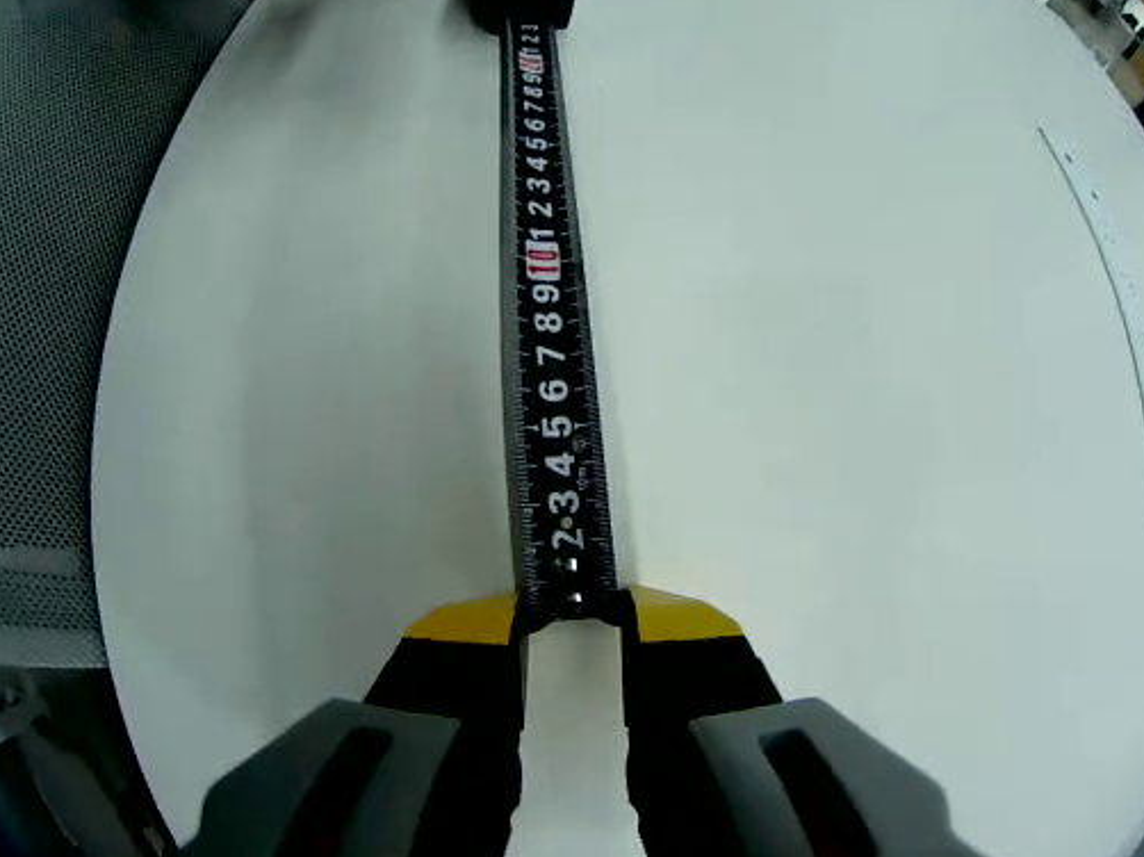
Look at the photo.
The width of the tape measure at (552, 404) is 24 mm.
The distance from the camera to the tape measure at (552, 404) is 130 mm.
